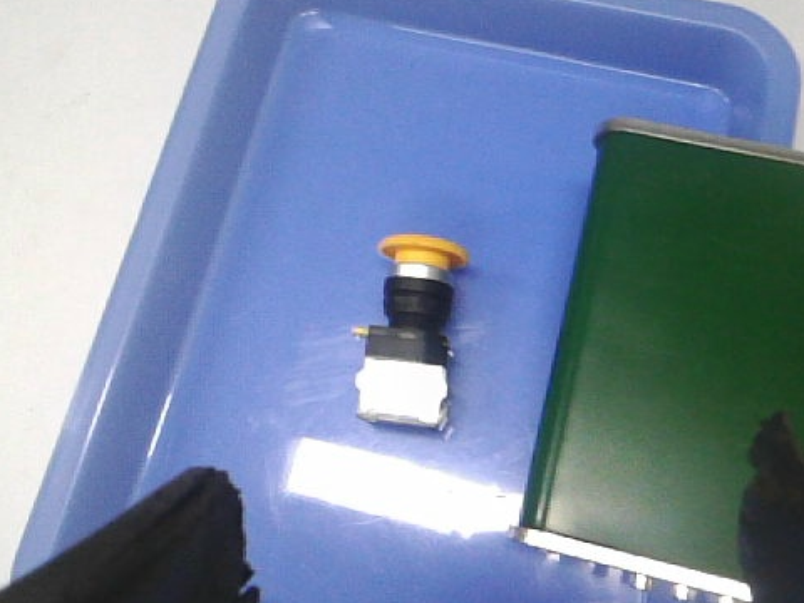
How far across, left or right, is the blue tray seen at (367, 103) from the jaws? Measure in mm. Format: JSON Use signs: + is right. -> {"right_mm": -54}
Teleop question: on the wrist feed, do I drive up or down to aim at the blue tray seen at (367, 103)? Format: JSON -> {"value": "up"}
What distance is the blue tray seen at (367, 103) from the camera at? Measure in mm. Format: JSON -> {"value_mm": 384}
